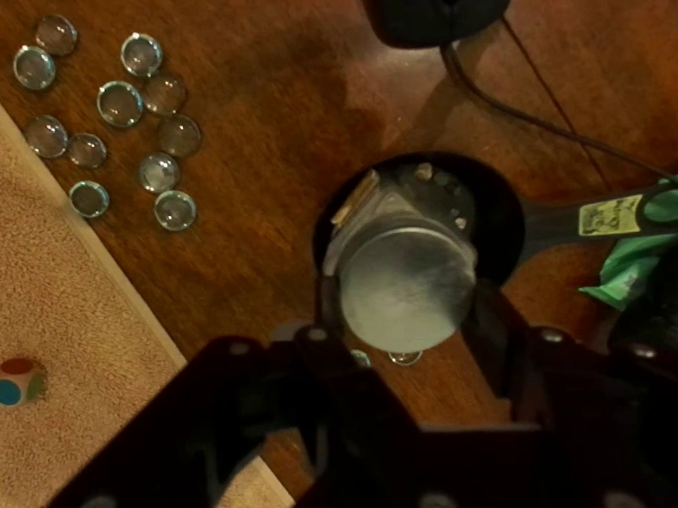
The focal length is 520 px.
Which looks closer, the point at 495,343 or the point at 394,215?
the point at 495,343

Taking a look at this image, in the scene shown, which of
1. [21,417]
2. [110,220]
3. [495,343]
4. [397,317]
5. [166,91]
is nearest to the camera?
[495,343]

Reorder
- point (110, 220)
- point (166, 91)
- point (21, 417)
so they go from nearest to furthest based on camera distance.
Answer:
point (166, 91) < point (110, 220) < point (21, 417)

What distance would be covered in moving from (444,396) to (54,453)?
234 mm

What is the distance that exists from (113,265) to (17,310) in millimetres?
60

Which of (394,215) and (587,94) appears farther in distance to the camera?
(587,94)

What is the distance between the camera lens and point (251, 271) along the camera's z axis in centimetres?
27.4

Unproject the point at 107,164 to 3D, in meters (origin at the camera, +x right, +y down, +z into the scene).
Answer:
(-0.116, -0.045, 0.252)

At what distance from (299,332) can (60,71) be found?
0.20 metres

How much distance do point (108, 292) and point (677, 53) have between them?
0.30 metres

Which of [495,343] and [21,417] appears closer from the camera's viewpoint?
[495,343]

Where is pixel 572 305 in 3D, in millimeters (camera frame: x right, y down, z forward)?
(125, 28, 287)

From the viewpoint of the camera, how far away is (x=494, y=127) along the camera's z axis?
0.840ft

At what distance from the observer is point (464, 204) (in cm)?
25.6

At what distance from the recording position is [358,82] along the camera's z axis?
0.25 m

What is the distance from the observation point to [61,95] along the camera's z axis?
0.24 m

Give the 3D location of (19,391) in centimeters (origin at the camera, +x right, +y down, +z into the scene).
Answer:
(-16.9, 7.3, 26.3)

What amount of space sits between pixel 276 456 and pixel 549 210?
0.21m

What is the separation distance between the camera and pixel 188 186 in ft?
0.84

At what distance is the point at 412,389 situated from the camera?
30.1 centimetres

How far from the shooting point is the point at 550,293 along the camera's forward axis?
0.28m

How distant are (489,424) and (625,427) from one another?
0.23 meters

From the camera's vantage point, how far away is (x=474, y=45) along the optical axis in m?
0.24
